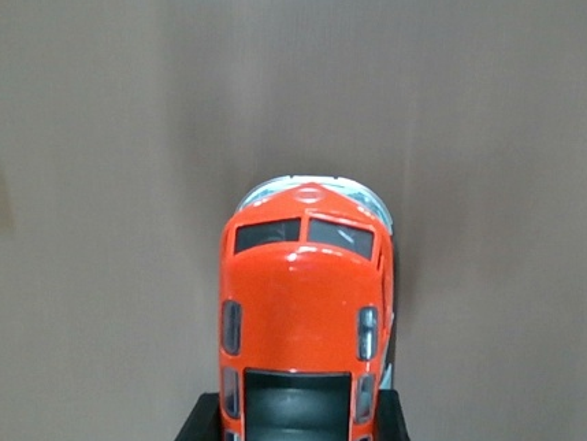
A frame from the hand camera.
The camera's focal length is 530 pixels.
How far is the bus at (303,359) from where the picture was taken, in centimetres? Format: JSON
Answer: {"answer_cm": 13.1}
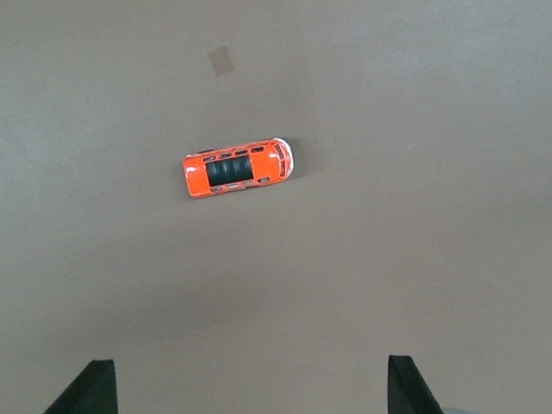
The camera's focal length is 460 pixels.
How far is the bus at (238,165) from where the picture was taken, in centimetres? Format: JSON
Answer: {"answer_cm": 50.6}
